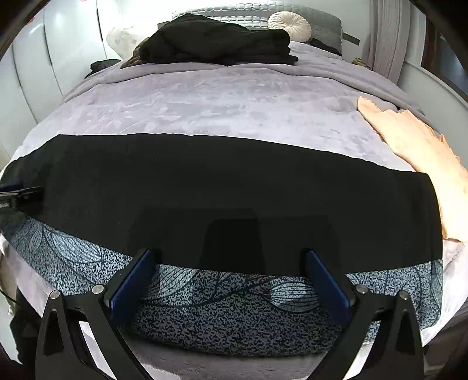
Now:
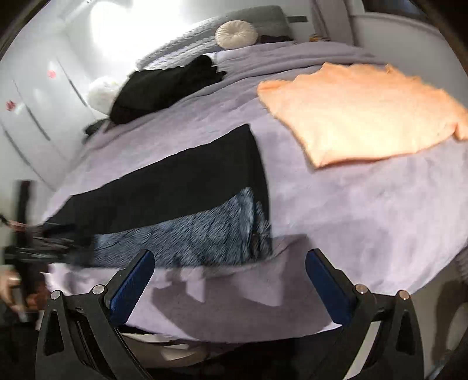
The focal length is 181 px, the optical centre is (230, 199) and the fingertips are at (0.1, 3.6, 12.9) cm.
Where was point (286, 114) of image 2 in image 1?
[411, 157]
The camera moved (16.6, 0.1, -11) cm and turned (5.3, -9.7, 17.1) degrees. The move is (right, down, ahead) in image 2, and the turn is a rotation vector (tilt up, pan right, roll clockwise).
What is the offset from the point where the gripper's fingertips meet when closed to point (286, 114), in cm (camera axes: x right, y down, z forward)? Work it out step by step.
In image 1: (411, 157)
Lens distortion: too large to triangulate
Depth by eye ≈ 22.7 cm
Right of the camera ≈ 7.9 cm
Down from the camera ≈ -12.0 cm
From the fingertips = (right, down, depth) - fingertips = (7.9, -12.0, 22.7) - (0.1, 3.6, 12.9) = (7.8, -15.6, 9.8) cm
Is that point where the fingertips would close? no
